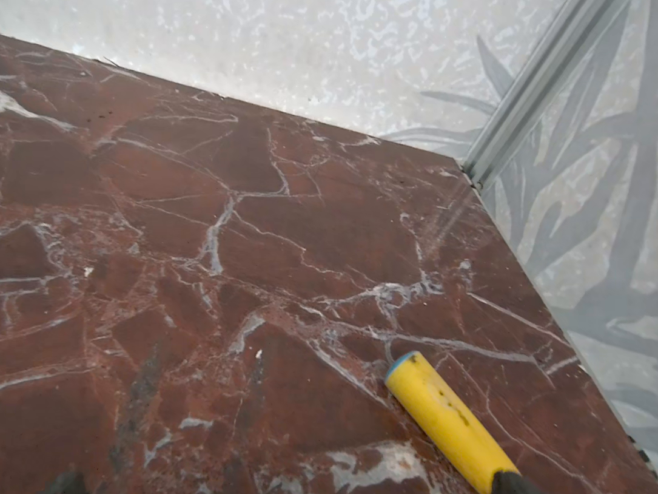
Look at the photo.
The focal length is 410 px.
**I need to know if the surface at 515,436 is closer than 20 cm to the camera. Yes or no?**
no

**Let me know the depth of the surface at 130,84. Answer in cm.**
roughly 35.2 cm

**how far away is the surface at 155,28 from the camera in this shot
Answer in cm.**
roughly 39.0 cm

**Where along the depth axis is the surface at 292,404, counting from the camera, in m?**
roughly 0.206 m

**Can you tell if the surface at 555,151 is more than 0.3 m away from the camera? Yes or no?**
yes

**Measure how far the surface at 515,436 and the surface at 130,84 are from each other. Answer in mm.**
roughly 386 mm

